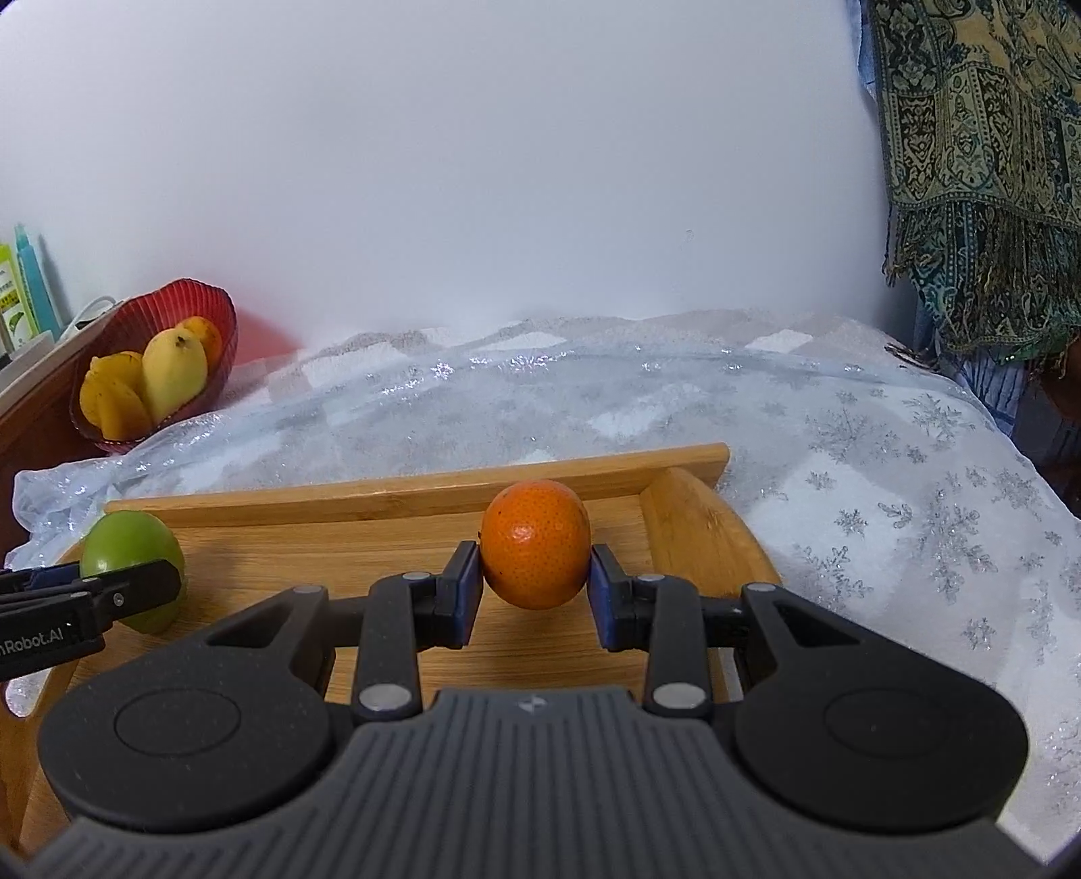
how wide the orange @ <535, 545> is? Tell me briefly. About 29 mm across.
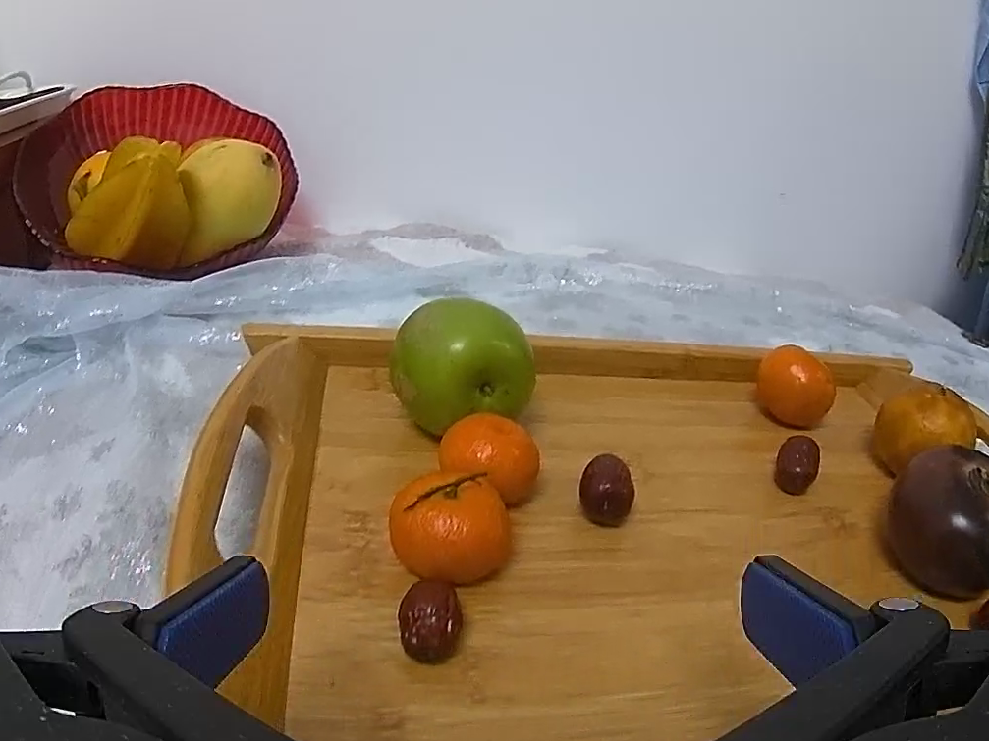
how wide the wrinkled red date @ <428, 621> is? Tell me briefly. About 19 mm across.
